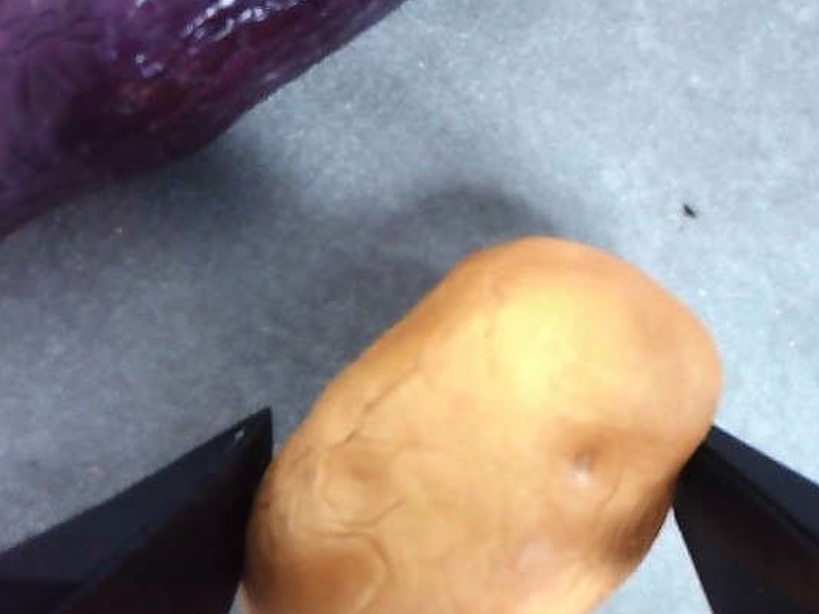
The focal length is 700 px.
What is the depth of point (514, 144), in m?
0.156
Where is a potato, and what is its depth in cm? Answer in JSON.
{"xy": [486, 443], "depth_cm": 9.8}
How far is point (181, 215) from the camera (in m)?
0.147
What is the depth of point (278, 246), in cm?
15.0
